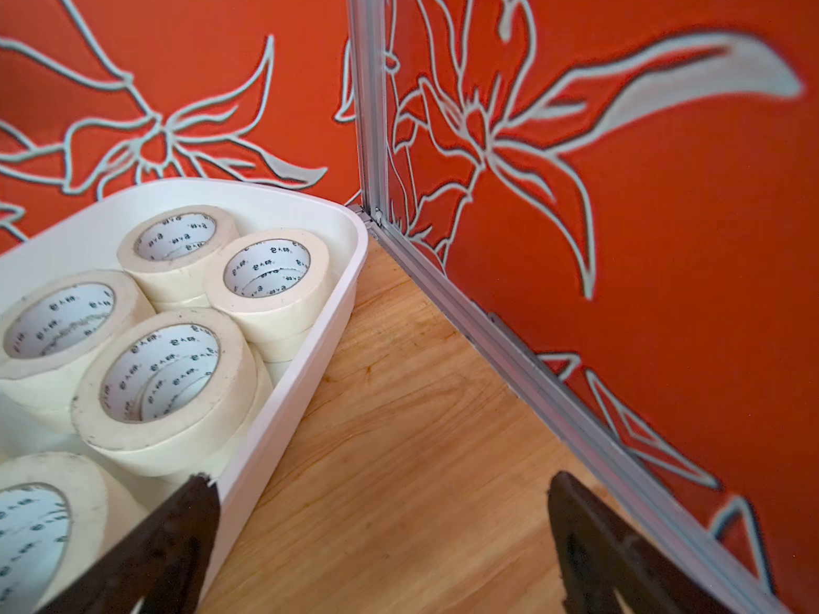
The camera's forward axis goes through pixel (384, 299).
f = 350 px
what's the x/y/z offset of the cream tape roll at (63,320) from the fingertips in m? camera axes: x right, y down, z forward (-0.261, -0.030, 0.193)
